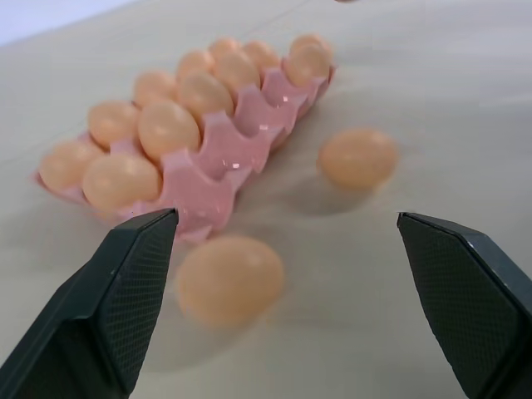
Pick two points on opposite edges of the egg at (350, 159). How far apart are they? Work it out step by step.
Actual size ≈ 4.7 cm
Opposite edges: (318, 159), (397, 159)
Apparent size = 397 - 318 = 79 px
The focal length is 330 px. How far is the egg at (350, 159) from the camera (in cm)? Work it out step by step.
Distance from the camera = focal length × actual size / apparent size = 330 × 4.7 / 79 = 19.6 cm
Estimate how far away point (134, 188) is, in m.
0.167
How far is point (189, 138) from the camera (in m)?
0.181
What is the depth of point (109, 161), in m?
0.165
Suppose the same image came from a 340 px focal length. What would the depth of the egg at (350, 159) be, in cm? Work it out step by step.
Distance from the camera = focal length × actual size / apparent size = 340 × 4.7 / 79 = 20.2 cm
